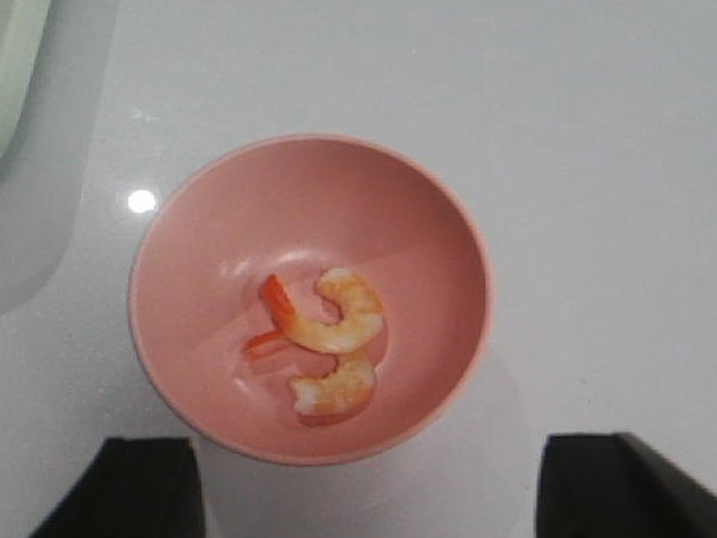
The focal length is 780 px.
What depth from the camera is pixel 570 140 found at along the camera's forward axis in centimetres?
39.5

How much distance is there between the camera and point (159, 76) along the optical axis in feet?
1.327

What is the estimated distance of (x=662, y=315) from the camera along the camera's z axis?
0.353 metres

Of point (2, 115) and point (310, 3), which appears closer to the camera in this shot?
point (2, 115)

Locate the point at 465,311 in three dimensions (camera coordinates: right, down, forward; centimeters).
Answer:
(4.1, 1.6, 29.9)

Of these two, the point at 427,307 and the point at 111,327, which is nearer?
the point at 427,307

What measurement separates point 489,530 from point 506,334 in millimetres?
85

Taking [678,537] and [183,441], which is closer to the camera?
[678,537]

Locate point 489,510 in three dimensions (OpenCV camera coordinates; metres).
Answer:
(0.053, 0.097, 0.314)

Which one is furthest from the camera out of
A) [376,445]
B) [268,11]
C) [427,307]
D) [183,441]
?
[268,11]

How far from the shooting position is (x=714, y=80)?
1.359ft

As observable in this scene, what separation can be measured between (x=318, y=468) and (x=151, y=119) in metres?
0.193

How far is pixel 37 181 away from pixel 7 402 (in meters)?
0.108

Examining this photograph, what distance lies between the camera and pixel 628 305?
1.164 feet

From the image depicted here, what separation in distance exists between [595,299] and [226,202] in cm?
17.1

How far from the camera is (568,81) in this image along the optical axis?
1.349ft

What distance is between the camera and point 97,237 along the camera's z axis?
0.364 meters

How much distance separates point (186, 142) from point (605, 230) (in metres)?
0.208

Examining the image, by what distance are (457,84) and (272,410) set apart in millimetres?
199

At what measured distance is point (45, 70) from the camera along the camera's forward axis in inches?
15.85

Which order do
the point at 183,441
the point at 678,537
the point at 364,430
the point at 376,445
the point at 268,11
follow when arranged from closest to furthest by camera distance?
1. the point at 678,537
2. the point at 183,441
3. the point at 376,445
4. the point at 364,430
5. the point at 268,11

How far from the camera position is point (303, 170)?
0.326 meters

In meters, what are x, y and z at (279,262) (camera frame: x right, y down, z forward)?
(-0.035, -0.003, 0.345)
